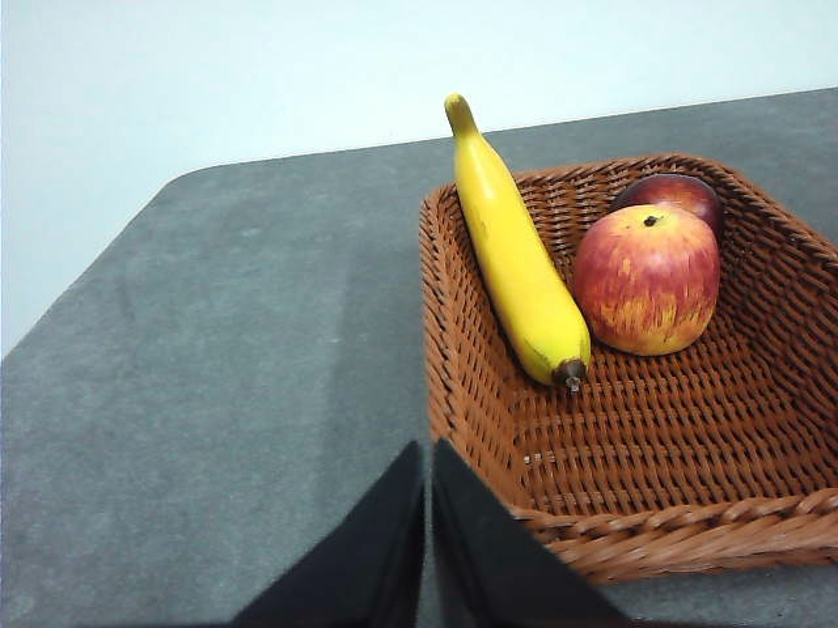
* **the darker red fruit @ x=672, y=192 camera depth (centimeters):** 32.8
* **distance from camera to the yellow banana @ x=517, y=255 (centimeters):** 32.2
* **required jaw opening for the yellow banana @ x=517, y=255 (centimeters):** 3.8
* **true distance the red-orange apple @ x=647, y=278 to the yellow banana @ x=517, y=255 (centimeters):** 7.2
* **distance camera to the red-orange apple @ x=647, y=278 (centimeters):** 27.7
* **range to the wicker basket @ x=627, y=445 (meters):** 0.264
